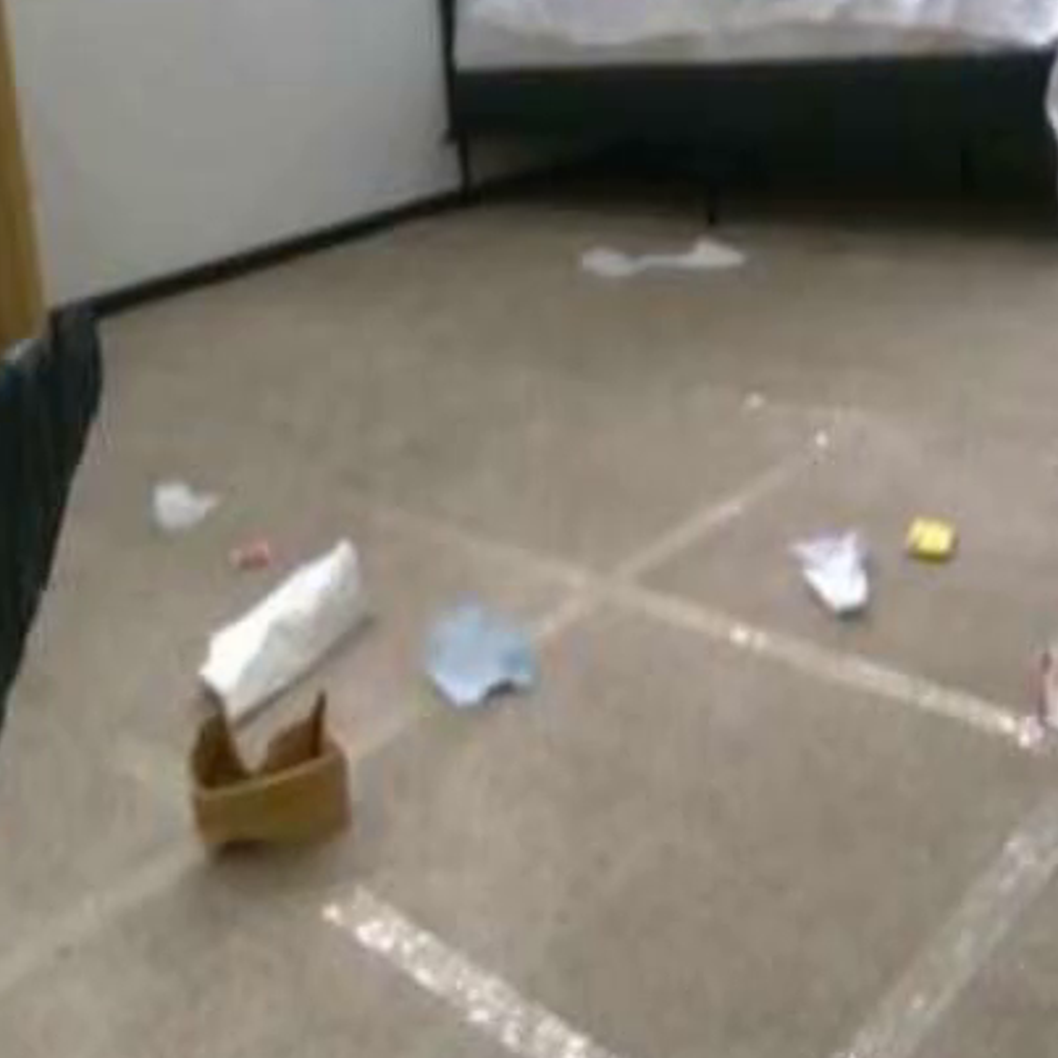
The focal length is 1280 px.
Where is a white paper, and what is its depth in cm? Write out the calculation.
Position in the image: (253, 657)
Endpoints: (212, 691), (359, 577)
Apparent span = √((359 - 212)² + (691 - 577)²) = 186 px
True span ≈ 21.7 cm
Depth = focal length · true span / apparent span = 1280 · 21.7 / 186 = 149.3 cm
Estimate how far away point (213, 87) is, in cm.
331.3
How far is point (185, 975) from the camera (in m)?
1.02
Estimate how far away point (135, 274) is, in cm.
318.0
